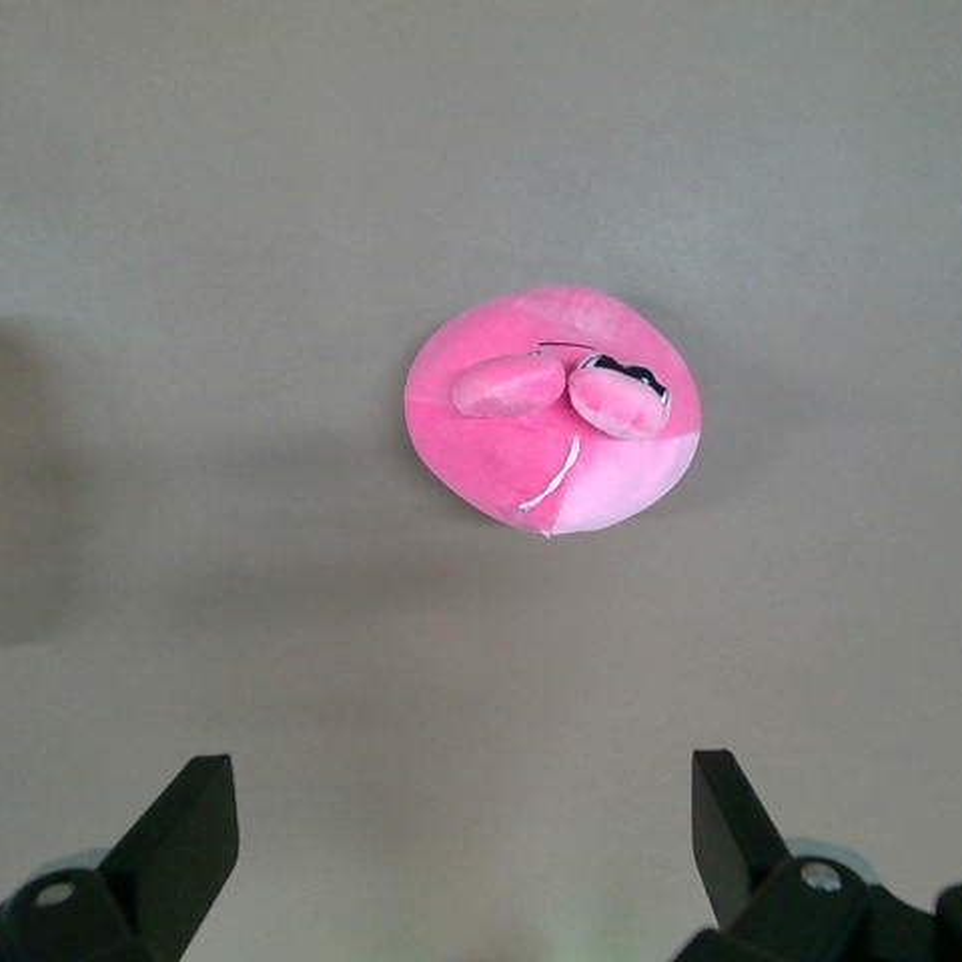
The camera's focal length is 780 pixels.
- Is the toy at pixel (554,409)'s width bigger than 8 centimetres? (yes/no)
- yes
- Give me the depth of the toy at pixel (554,409).
- 42.4 centimetres
